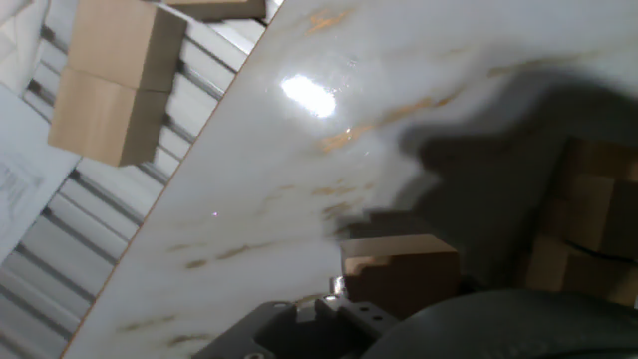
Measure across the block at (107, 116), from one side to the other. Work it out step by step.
Physical span ~ 5.9 cm
Edges: (96, 160), (116, 84)
Span in the image = sqrt((116 - 96)**2 + (160 - 84)**2) = 79 px
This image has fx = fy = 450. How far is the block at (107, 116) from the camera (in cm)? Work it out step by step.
Depth = focal length * physical span / span in the image = 450 * 5.9 / 79 = 33.6 cm
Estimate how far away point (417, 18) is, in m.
0.361
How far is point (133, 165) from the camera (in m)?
0.401
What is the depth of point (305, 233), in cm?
39.7
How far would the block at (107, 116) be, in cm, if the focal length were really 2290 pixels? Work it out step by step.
Depth = focal length * physical span / span in the image = 2290 * 5.9 / 79 = 171.0 cm
